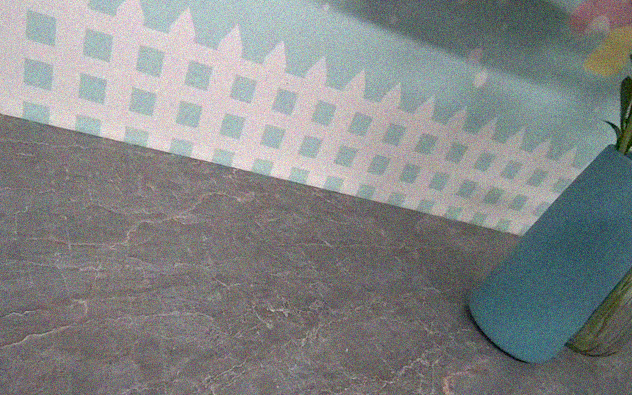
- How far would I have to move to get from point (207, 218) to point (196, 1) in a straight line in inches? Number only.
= 9.3
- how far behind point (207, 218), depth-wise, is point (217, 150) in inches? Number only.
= 5.4
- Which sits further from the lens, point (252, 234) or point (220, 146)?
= point (220, 146)
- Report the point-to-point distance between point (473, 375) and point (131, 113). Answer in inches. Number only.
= 19.1
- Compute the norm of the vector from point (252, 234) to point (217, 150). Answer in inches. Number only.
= 6.9
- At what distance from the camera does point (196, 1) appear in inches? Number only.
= 19.3
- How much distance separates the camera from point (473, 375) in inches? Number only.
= 17.2
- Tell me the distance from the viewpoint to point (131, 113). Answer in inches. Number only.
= 20.8
